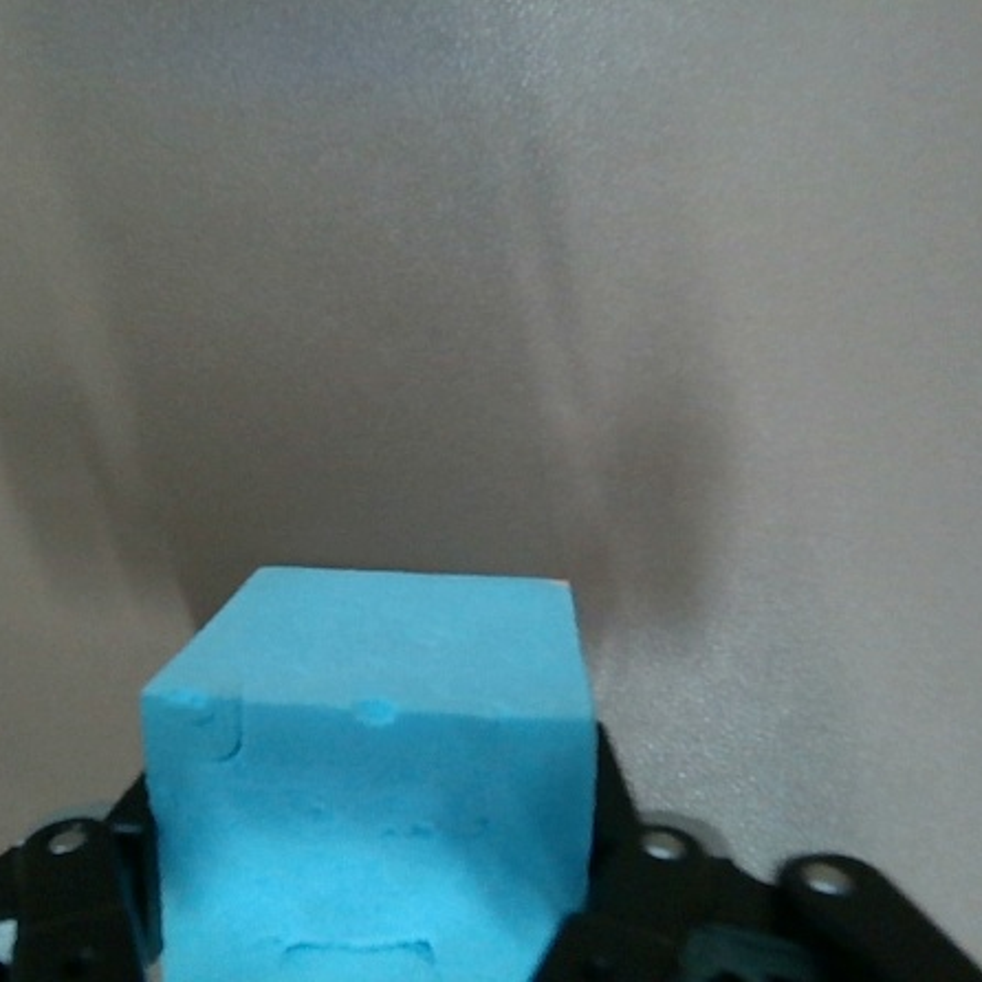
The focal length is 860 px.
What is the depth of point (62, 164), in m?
0.162
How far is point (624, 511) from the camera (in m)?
0.162
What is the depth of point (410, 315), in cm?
16.0
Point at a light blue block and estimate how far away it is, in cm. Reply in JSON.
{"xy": [375, 738], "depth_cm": 11.5}
